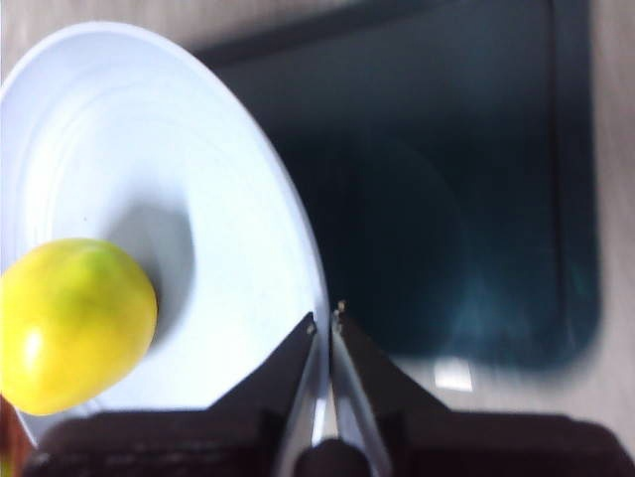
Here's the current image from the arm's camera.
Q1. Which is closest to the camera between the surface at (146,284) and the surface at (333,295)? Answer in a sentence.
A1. From the camera's viewpoint, the closer of the surface at (146,284) and the surface at (333,295) is the surface at (146,284).

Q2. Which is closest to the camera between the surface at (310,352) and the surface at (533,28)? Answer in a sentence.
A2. From the camera's viewpoint, the closer of the surface at (310,352) and the surface at (533,28) is the surface at (310,352).

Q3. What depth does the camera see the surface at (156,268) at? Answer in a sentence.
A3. The camera is separated from the surface at (156,268) by 18.9 centimetres.

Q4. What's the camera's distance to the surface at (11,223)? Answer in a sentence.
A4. From the lens, the surface at (11,223) is about 20.7 centimetres away.

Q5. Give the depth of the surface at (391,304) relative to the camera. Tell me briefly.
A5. The surface at (391,304) sits 20.2 centimetres from the camera.

